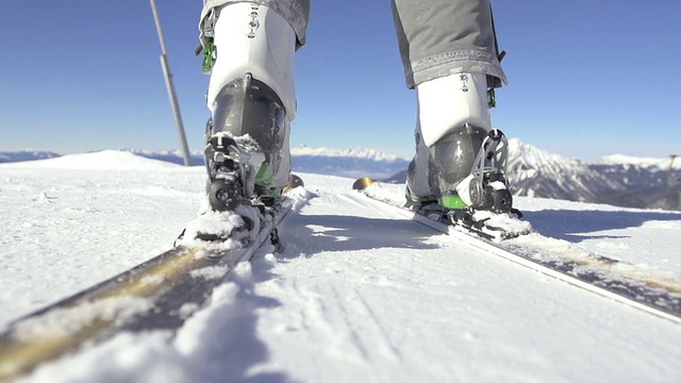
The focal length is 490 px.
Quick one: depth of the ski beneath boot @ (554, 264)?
That's 32.9 in.

